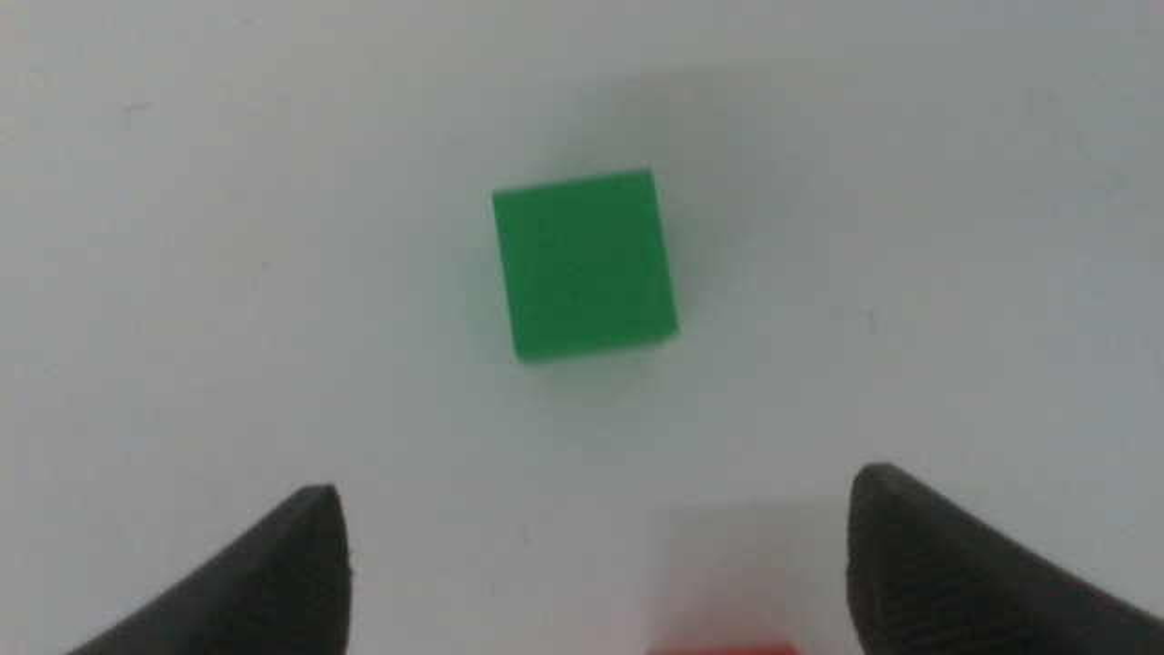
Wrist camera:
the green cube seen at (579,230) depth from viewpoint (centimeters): 25
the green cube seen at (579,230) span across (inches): 2
